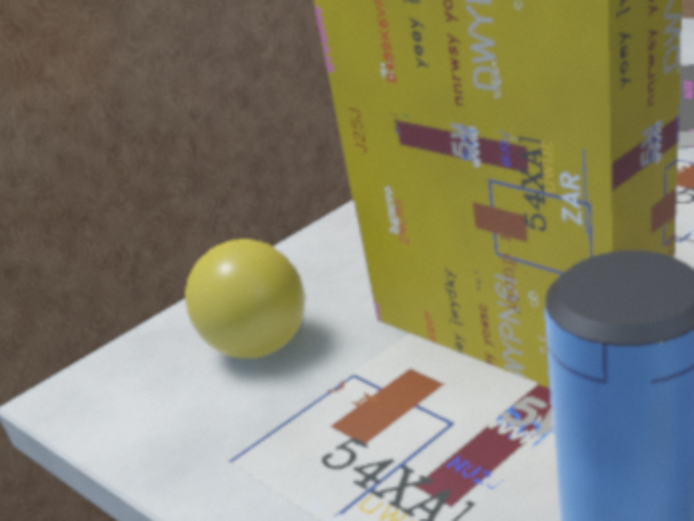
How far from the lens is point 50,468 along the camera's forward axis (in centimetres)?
51.8

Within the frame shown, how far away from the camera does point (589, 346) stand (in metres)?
0.271

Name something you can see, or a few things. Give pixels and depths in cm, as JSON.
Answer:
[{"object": "box", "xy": [501, 126], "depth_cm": 40.6}, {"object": "ball", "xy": [246, 298], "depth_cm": 49.6}, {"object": "can", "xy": [631, 428], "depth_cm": 27.9}]

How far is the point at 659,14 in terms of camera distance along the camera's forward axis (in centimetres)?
36.9

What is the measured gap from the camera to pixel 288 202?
966mm

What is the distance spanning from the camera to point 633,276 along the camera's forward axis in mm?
289

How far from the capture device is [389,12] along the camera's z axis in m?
0.425

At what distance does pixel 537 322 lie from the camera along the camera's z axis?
1.455ft
